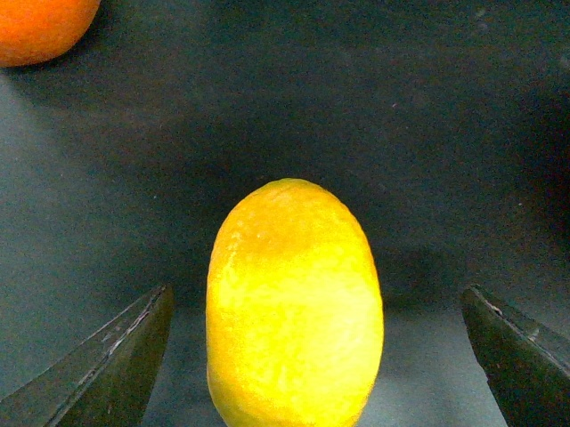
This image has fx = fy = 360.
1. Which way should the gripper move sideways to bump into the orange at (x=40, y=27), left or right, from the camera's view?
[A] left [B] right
A
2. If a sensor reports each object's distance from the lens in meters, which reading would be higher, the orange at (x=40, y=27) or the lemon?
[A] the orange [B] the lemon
A
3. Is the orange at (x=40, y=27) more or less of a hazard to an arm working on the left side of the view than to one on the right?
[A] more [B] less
A
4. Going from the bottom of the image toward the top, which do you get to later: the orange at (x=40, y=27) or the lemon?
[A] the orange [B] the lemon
A
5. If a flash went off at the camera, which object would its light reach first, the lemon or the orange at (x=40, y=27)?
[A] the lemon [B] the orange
A
